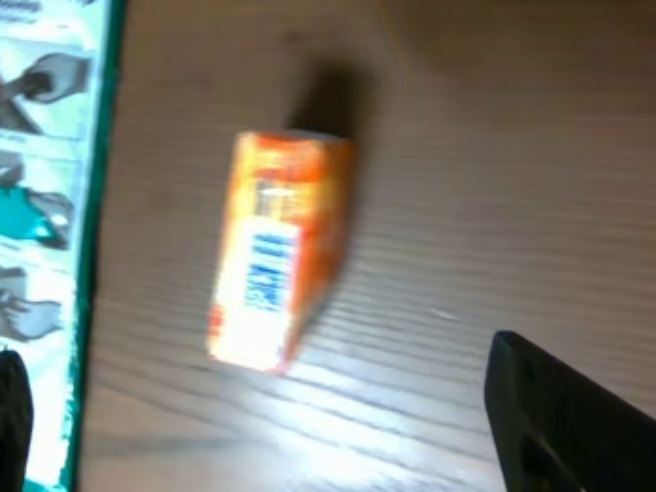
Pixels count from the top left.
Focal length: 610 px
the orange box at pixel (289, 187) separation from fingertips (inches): 3.7
